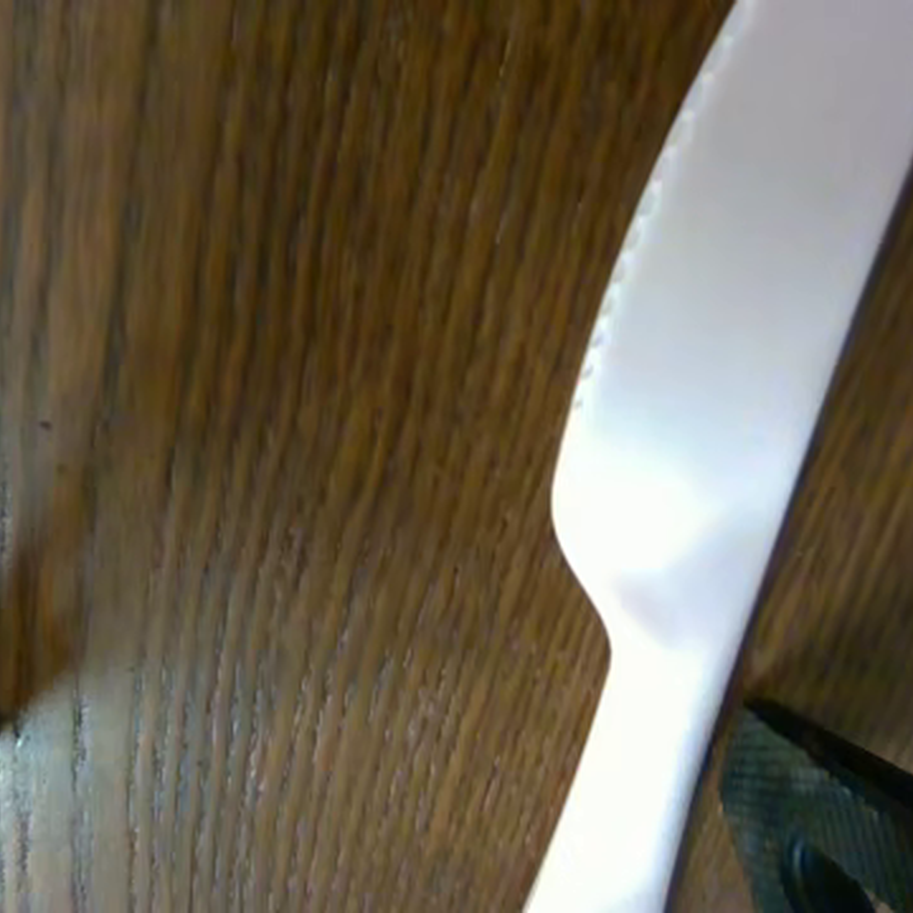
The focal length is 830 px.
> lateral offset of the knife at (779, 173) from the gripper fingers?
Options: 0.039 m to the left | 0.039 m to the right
0.039 m to the right
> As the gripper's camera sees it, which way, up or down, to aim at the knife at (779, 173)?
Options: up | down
up
